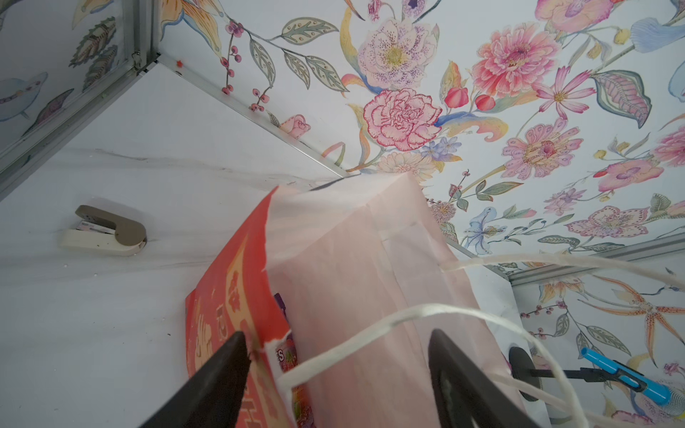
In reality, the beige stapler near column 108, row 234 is 4.0cm wide.
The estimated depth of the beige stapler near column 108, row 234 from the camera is 25.0cm.
